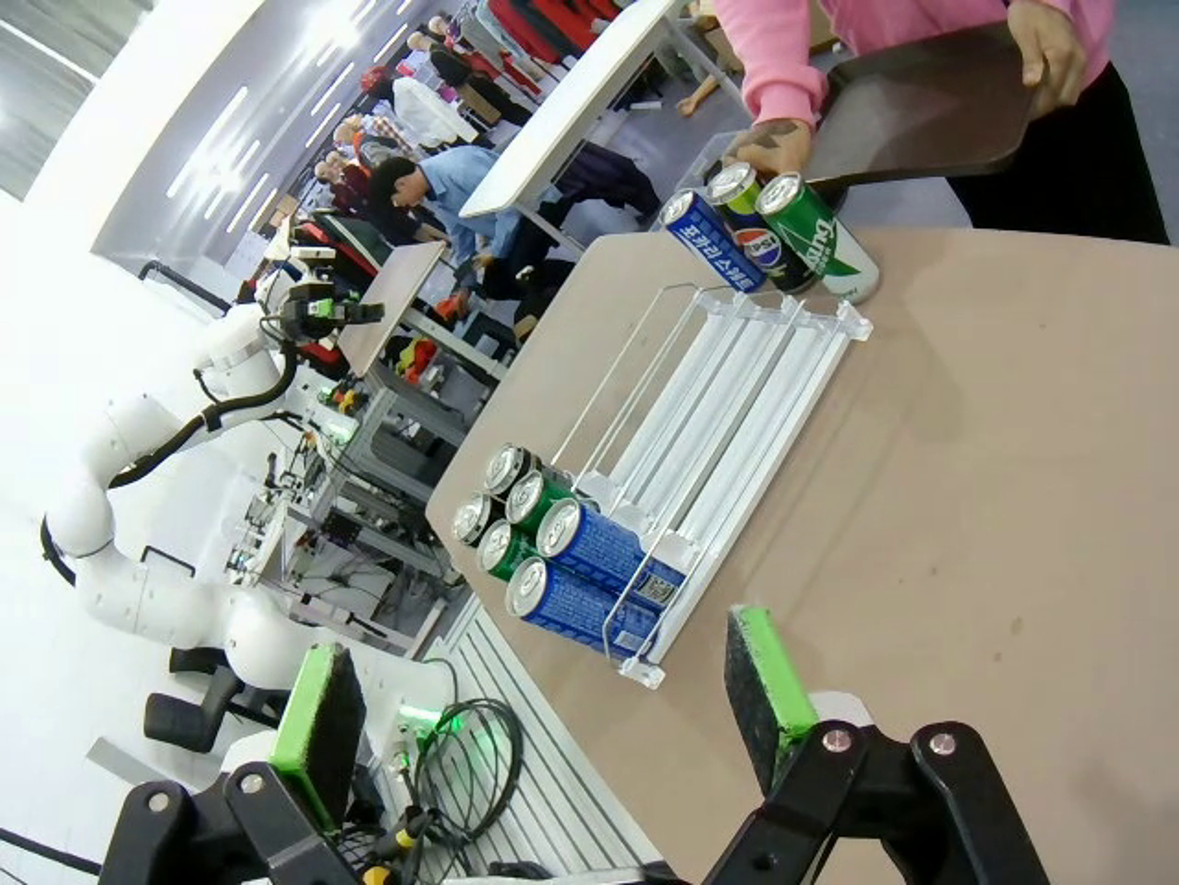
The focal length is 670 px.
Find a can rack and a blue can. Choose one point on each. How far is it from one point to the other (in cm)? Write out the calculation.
Can rack: at (719, 428), depth ≈ 65.3 cm
Blue can: at (693, 222), depth ≈ 66.6 cm
Difference across the image ≈ 21.8 cm
Depth difference = 66.6 - 65.3 = 1.3 cm
Total distance = sqrt(difference across the image^2 + depth difference^2) = sqrt(21.8^2 + 1.3^2) = 21.8 cm
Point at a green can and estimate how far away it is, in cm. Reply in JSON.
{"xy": [793, 207], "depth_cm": 53.0}
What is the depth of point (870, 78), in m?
0.727
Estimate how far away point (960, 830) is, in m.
0.075
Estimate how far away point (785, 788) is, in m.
0.087
